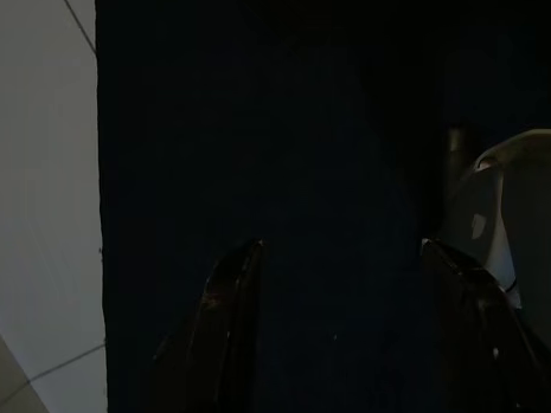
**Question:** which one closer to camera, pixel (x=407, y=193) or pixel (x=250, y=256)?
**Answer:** Pixel (x=250, y=256).

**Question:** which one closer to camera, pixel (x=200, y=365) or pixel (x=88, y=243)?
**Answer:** Pixel (x=200, y=365).

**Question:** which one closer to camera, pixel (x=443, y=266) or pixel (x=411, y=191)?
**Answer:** Pixel (x=443, y=266).

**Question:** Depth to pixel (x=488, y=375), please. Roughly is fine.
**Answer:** 7cm.

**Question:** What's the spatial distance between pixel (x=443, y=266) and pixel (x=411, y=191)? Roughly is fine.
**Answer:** 51cm.

